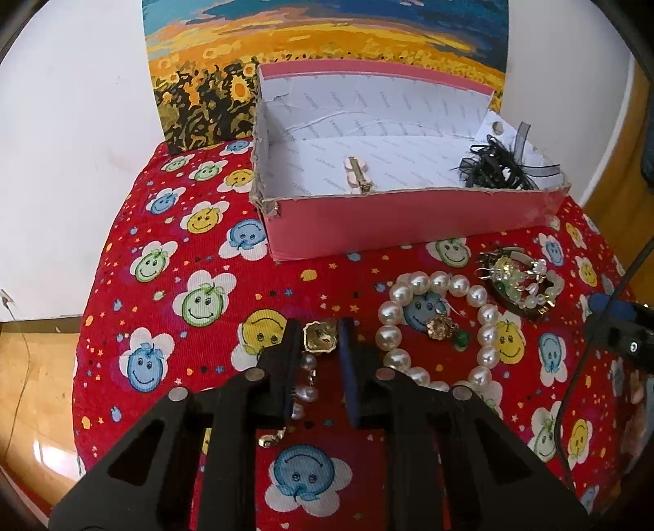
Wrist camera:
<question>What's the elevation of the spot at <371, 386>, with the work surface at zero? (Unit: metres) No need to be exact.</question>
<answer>0.04 metres</answer>
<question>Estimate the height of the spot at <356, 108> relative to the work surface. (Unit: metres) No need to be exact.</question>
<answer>0.04 metres</answer>
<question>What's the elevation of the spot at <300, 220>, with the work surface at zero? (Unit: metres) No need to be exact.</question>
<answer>0.03 metres</answer>
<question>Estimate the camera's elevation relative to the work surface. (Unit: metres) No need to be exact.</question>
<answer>0.12 metres</answer>
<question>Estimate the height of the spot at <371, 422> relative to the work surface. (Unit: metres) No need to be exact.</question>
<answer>0.04 metres</answer>
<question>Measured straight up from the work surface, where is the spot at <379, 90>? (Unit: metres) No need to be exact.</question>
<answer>0.06 metres</answer>
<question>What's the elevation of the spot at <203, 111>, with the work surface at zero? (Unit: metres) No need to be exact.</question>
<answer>0.04 metres</answer>
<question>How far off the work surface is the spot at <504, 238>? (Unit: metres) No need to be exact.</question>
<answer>0.00 metres</answer>
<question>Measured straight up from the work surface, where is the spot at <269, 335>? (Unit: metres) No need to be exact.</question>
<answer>0.00 metres</answer>
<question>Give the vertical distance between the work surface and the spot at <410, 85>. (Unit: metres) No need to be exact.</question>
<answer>0.07 metres</answer>
